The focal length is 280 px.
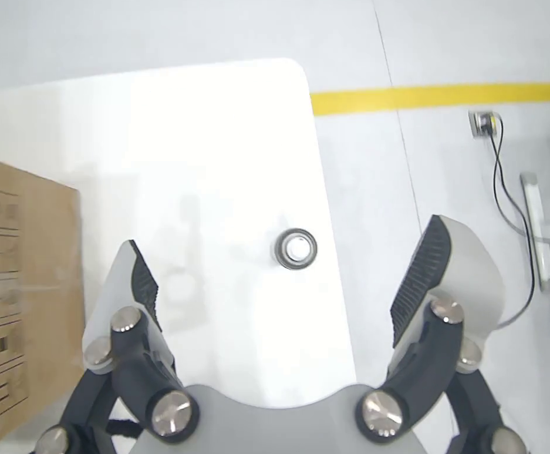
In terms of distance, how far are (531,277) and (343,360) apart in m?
1.082

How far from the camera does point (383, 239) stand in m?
0.988

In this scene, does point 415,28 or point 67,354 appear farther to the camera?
point 415,28

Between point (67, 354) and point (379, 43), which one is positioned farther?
point (379, 43)

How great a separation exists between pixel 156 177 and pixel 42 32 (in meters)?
1.170

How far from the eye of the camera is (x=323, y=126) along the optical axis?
1027mm

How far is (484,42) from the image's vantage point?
3.663ft

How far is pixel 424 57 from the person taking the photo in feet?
3.573

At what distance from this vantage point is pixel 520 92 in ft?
3.619

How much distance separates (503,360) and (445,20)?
1.386 metres

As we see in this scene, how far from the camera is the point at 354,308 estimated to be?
96.3cm

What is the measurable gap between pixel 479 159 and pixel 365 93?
20.66 inches

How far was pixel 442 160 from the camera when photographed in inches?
40.92

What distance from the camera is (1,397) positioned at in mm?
233

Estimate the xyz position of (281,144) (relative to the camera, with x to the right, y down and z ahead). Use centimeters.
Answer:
(0.5, -10.7, 39.0)

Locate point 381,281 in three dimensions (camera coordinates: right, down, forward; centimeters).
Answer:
(35.6, 20.2, 97.1)

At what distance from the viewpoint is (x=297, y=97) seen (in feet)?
1.295

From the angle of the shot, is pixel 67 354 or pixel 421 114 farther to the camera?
pixel 421 114

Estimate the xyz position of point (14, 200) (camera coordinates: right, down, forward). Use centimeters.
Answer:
(-24.3, -2.3, 26.5)

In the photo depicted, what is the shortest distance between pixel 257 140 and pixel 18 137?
12.34 inches

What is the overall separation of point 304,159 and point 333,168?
0.651 metres
